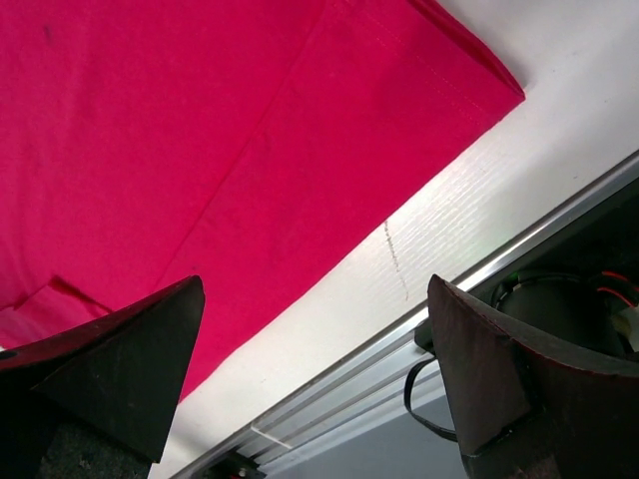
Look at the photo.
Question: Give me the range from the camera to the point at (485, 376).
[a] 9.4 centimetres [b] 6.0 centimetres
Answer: a

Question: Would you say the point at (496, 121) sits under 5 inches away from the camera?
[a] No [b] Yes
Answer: a

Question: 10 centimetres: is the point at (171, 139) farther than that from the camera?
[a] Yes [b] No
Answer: a

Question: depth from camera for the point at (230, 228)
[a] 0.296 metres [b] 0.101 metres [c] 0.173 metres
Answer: a

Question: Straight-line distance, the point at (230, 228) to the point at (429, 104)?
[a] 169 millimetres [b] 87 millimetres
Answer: a

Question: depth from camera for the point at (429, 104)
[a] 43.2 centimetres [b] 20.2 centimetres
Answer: b

